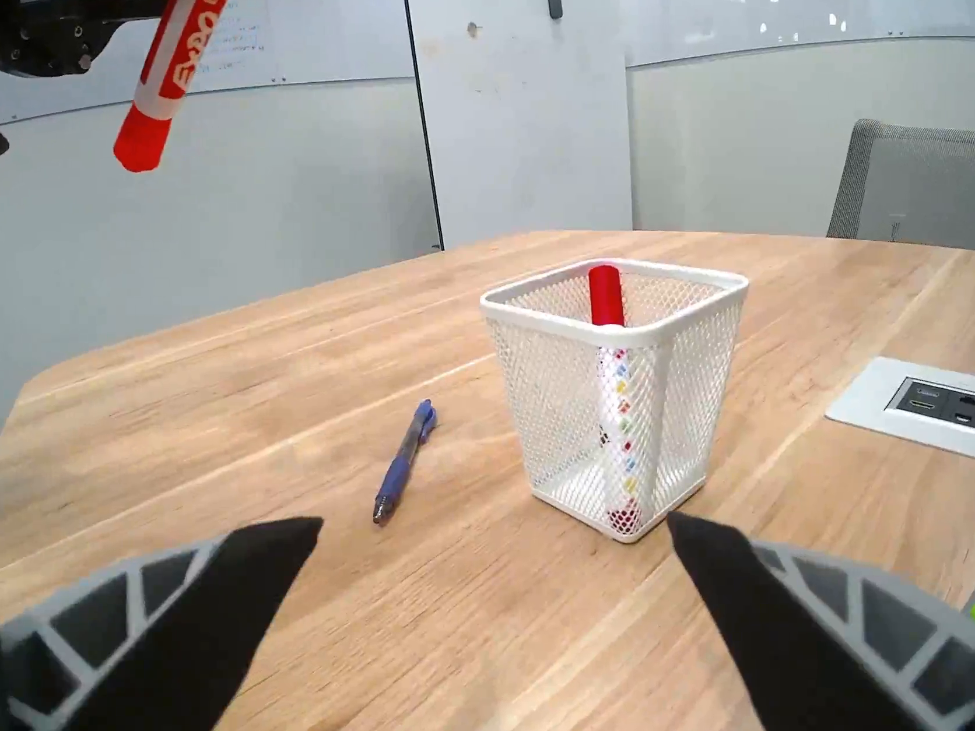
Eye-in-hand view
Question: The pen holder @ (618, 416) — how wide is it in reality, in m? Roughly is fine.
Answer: Around 0.11 m

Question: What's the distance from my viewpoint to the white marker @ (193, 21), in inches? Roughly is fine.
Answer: Around 6 in

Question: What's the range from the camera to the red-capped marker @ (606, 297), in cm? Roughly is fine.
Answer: Around 30 cm

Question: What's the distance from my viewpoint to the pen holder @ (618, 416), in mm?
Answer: Around 226 mm

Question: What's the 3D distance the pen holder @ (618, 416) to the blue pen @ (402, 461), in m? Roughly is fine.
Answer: Around 0.16 m

